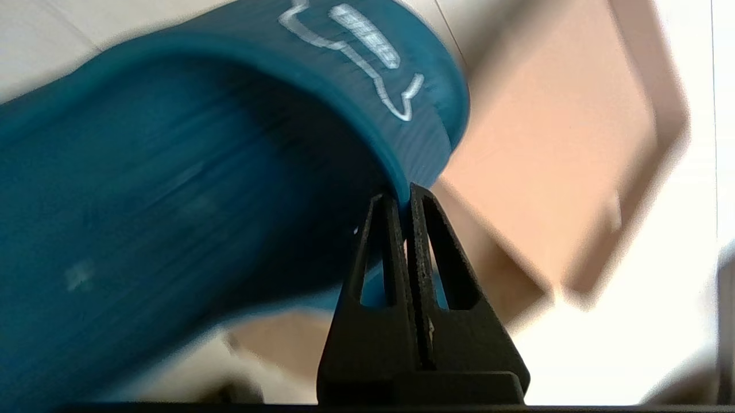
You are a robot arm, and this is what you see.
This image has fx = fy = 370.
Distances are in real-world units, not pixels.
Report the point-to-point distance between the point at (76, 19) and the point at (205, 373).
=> 0.511 m
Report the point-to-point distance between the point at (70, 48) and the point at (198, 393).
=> 0.528 m
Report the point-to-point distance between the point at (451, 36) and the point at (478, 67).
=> 0.053 m
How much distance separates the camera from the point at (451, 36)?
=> 0.424 m
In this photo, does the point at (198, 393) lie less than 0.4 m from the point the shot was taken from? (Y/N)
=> N
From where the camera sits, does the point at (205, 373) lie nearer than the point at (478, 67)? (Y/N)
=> N
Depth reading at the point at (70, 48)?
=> 0.373 m
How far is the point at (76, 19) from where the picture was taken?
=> 0.366 m
